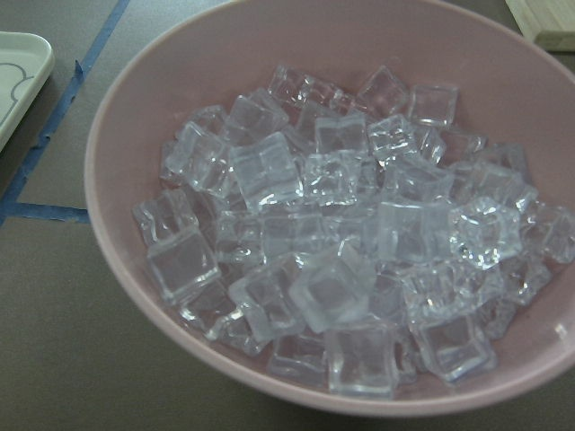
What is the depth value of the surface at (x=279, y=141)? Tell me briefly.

Somewhere near 0.173 meters.

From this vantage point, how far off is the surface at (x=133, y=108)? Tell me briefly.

Close to 0.173 meters.

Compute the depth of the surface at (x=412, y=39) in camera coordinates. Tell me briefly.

Somewhere near 0.223 meters.

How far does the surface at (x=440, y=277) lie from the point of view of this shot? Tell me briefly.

0.155 meters, roughly.

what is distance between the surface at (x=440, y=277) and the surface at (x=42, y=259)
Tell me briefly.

About 0.207 meters.

